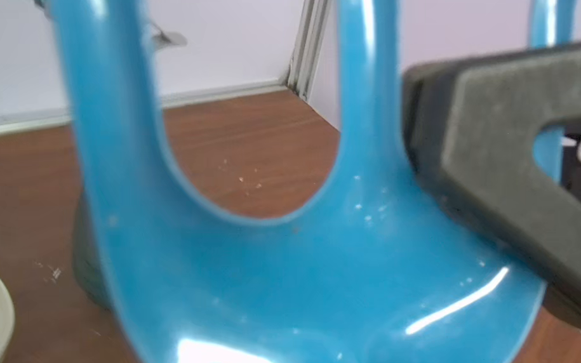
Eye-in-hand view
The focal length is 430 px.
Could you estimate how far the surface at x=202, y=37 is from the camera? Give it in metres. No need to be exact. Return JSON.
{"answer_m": 0.67}
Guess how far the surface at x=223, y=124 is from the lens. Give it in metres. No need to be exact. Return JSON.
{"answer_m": 0.62}
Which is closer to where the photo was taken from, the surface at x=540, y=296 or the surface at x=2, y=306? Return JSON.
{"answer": "surface at x=540, y=296"}
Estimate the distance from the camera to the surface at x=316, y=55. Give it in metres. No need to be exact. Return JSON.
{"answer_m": 0.78}
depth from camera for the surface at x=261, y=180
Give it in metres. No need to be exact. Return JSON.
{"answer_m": 0.55}
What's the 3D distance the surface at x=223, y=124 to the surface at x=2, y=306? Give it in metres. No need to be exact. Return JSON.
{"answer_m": 0.42}
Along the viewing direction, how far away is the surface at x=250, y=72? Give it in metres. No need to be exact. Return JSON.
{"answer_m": 0.76}
